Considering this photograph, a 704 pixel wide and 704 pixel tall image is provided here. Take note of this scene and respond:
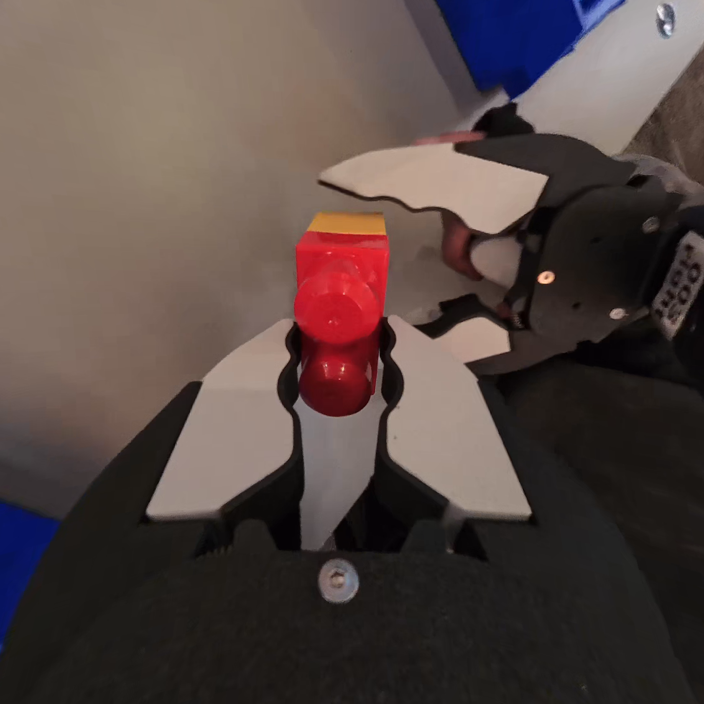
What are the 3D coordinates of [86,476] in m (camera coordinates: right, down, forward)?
(-0.195, 0.090, 0.242)

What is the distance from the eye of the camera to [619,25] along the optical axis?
14.24 inches

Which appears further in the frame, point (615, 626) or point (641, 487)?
point (641, 487)

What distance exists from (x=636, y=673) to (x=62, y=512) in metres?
0.32

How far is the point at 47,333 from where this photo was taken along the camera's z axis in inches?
8.59

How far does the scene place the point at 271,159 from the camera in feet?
0.83

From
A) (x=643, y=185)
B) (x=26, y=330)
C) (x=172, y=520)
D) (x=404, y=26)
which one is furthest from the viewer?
(x=404, y=26)

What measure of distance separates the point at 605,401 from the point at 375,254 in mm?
354

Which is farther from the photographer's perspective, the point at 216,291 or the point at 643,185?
the point at 216,291

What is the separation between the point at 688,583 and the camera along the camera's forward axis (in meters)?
0.26

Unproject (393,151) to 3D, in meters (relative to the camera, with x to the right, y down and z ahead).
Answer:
(0.016, -0.082, 0.136)

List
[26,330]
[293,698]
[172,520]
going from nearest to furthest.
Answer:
[293,698] → [172,520] → [26,330]

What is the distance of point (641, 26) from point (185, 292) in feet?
1.83

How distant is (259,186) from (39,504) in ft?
0.92

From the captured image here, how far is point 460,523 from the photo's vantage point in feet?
0.21

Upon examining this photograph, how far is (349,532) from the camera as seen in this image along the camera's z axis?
477 millimetres

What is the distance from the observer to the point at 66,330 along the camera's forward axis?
22.2 cm

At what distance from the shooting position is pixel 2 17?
18.4 cm

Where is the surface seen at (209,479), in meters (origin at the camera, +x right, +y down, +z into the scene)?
(-0.029, 0.025, 0.067)

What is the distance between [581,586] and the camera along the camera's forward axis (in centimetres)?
5.4

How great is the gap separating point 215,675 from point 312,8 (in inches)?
14.15

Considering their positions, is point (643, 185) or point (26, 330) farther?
point (26, 330)

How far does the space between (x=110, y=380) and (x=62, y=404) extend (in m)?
0.03
